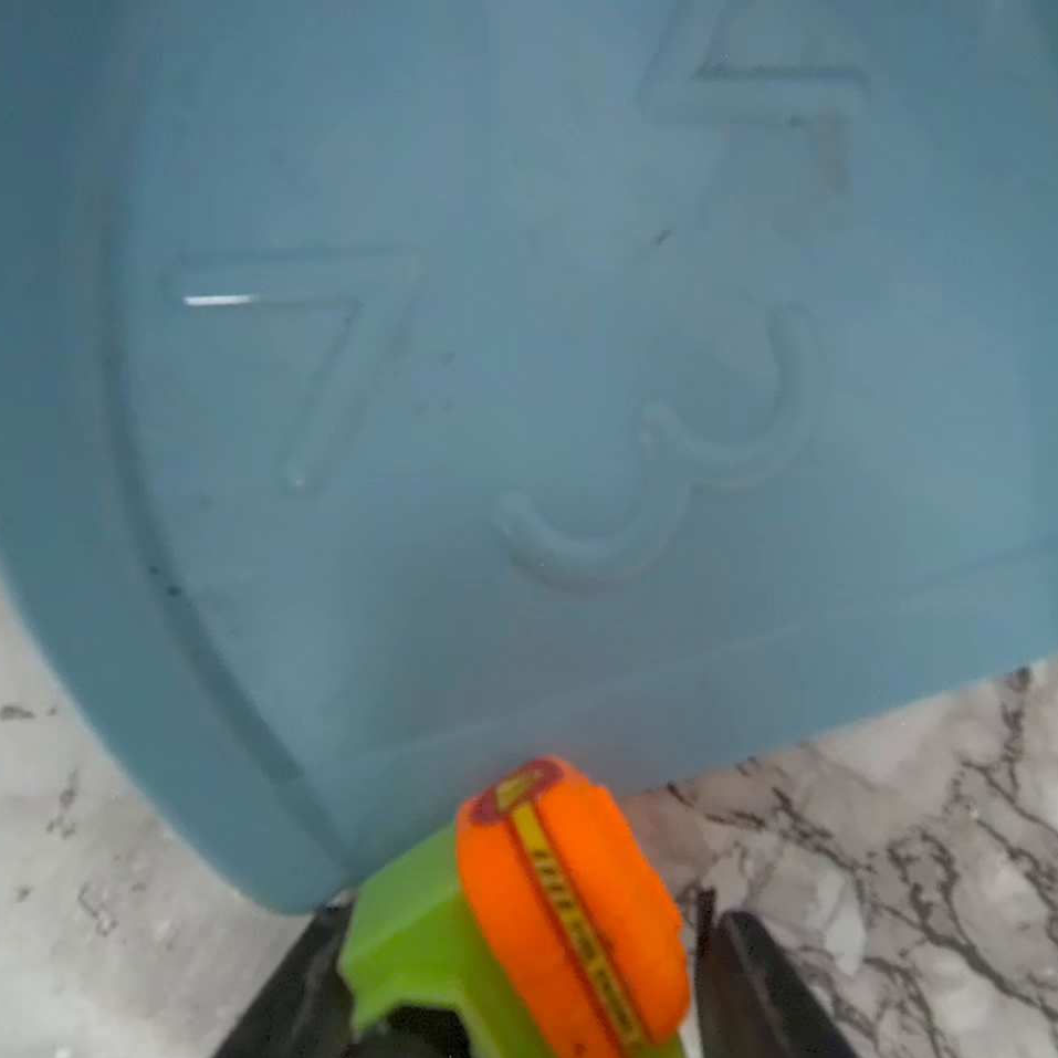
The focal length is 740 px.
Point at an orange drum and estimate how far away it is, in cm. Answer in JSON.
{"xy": [572, 907], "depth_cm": 7.5}
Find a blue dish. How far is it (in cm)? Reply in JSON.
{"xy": [587, 248], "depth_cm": 9.4}
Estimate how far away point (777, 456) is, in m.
0.098
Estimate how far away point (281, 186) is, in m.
0.090
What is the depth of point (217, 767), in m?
0.093
